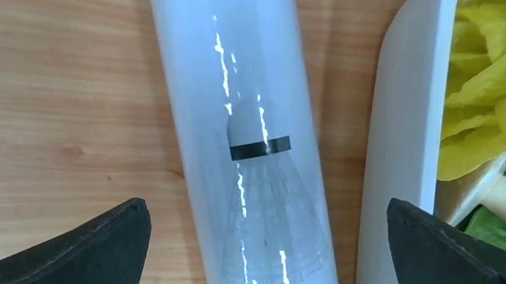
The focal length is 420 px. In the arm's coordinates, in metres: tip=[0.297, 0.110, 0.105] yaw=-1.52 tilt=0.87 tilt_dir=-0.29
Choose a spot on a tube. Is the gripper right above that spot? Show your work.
Tube: pixel (250, 43)
Spot straight below the gripper: (229, 195)
Gap right in the picture ~ 0.008 m
Gap up in the picture ~ 0.064 m
Picture right, in the arm's axes = (cos(yaw), sin(yaw)) = (cos(-1.52), sin(-1.52)) = (0.051, -0.999)
Picture up, in the arm's axes = (-sin(yaw), cos(yaw)) = (0.999, 0.051)
Move = gap right * picture right + gap up * picture up = 0.008 * (0.051, -0.999) + 0.064 * (0.999, 0.051) = (0.064, -0.005) m
Target = tip + move = (0.297, 0.110) + (0.064, -0.005) = (0.361, 0.105) m
Length of the move = sqrt(0.064**2 + (-0.005)**2) = 0.064 m
Lined up (within 0.02 m)? 0.064 >= 0.02, so no
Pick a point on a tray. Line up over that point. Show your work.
Tray: pixel (393, 122)
Spot straight below the gripper: (229, 195)
Gap right in the picture ~ 0.093 m
Gap up in the picture ~ 0.031 m
Picture right, in the arm's axes = (cos(yaw), sin(yaw)) = (cos(-1.52), sin(-1.52)) = (0.051, -0.999)
Picture up, in the arm's axes = (-sin(yaw), cos(yaw)) = (0.999, 0.051)
Move = gap right * picture right + gap up * picture up = 0.093 * (0.051, -0.999) + 0.031 * (0.999, 0.051) = (0.036, -0.091) m
Target = tip + move = (0.297, 0.110) + (0.036, -0.091) = (0.333, 0.019) m
Length of the move = sqrt(0.036**2 + (-0.091)**2) = 0.098 m
Lined up before moving (within 0.02 m)? 0.098 >= 0.02, so no
